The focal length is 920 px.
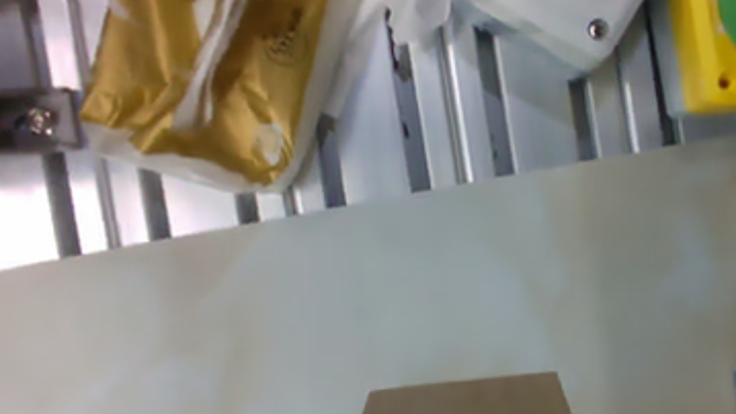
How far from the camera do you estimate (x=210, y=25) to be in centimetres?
38.6

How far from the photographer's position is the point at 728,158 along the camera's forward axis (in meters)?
0.420

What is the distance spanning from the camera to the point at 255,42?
0.399m

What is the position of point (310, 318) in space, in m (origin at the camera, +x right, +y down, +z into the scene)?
(-0.026, 0.052, 0.433)

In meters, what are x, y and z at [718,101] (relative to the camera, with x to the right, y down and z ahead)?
(0.141, -0.043, 0.361)

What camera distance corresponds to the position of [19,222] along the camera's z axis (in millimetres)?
443

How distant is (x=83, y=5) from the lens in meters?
0.440

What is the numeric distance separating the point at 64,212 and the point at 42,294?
3.8 centimetres

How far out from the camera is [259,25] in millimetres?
399

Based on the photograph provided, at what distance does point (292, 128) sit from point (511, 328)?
136mm

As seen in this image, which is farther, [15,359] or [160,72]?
[15,359]

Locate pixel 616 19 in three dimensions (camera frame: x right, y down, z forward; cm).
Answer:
(9.6, -7.3, 35.3)

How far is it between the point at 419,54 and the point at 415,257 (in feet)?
0.308

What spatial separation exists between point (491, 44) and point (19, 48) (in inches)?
8.30

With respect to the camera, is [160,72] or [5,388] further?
[5,388]

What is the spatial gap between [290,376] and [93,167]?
13.0 centimetres

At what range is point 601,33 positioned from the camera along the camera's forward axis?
356 mm

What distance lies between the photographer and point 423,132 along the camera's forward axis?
43.2 centimetres

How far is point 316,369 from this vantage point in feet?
1.420

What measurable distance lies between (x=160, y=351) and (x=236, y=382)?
0.037 meters
